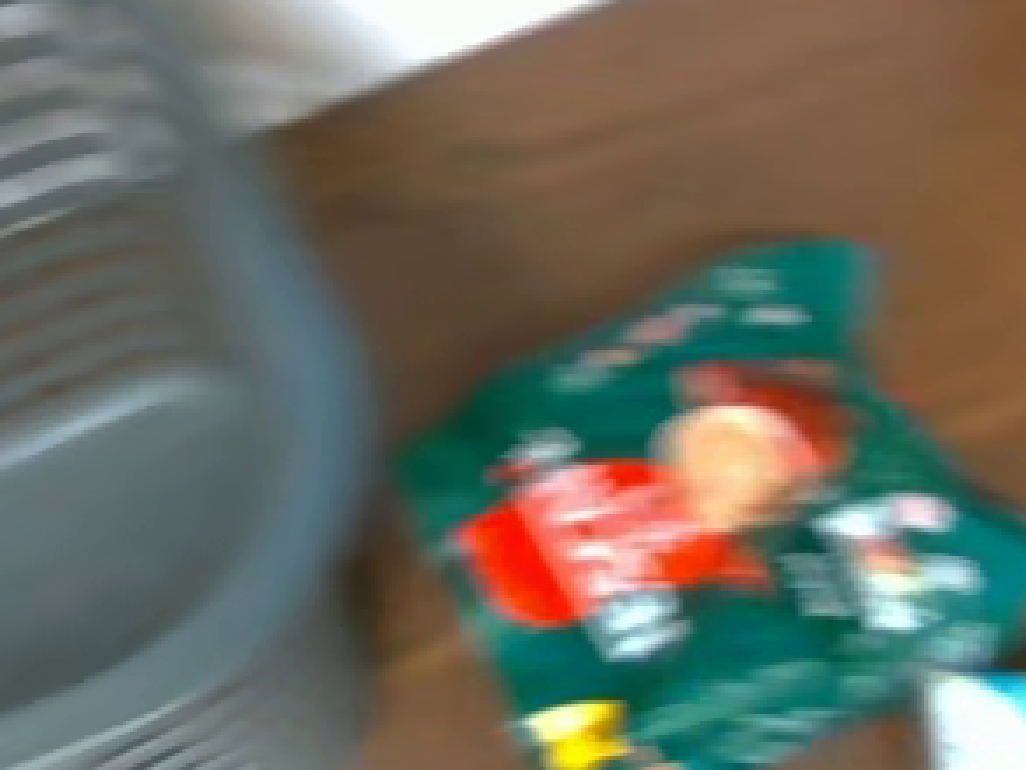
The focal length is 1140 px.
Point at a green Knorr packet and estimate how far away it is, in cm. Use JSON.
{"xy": [723, 547], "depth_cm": 45.0}
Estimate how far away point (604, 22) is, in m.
0.680
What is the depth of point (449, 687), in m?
0.508
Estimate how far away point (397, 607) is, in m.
0.529
